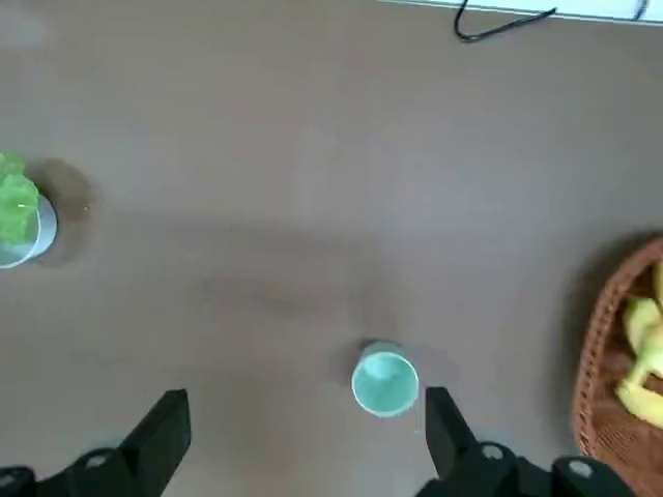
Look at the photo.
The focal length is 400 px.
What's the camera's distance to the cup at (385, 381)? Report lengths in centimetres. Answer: 53.7 centimetres, roughly.
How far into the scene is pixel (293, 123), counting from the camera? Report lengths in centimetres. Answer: It's 53.7 centimetres away.
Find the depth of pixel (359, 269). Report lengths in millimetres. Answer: Approximately 546 millimetres.
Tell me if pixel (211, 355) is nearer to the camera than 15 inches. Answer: No.
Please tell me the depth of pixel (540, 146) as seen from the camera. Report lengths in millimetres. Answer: Depth: 515 millimetres.
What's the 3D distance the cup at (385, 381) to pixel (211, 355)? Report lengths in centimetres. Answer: roughly 24.8 centimetres
